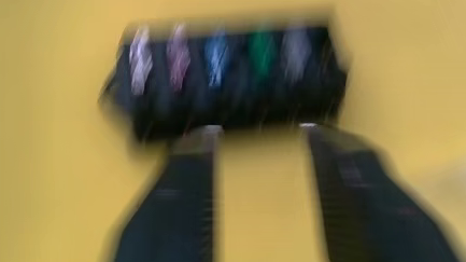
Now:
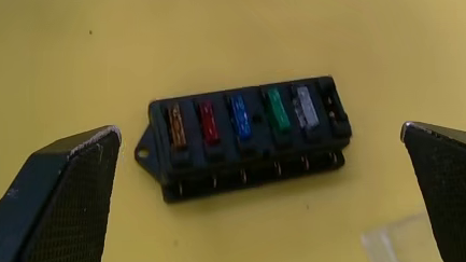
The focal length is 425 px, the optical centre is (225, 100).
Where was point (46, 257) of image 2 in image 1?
on the gripper
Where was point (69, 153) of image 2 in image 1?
on the gripper
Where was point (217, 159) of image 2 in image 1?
[184, 109]
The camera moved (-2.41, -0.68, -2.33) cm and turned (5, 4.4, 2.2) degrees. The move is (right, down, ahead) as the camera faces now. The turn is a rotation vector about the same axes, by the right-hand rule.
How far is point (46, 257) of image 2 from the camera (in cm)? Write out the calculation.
Same point in image 1: it moves with the camera, so can't triangulate
Estimated depth ≈ 6.3 cm
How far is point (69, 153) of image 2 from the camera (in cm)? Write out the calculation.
Same point in image 1: it moves with the camera, so can't triangulate
Estimated depth ≈ 7.6 cm
